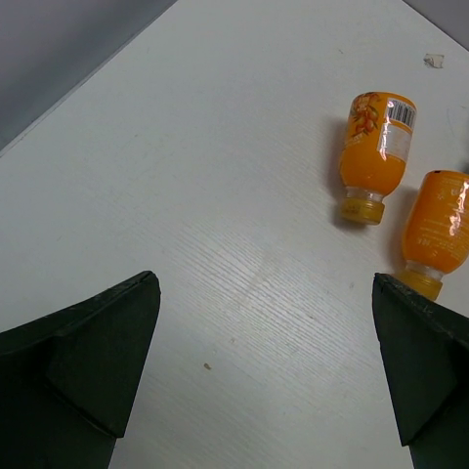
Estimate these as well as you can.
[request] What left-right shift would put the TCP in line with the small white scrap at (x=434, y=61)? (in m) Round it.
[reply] 0.20 m to the right, approximately.
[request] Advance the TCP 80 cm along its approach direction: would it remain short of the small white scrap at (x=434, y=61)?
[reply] No.
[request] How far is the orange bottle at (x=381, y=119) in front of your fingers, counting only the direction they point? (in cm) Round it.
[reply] About 22 cm along the axis.
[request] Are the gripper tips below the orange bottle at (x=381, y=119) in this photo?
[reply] Yes.
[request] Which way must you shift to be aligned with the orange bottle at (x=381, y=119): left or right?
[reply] Right for the orange bottle at (x=381, y=119).
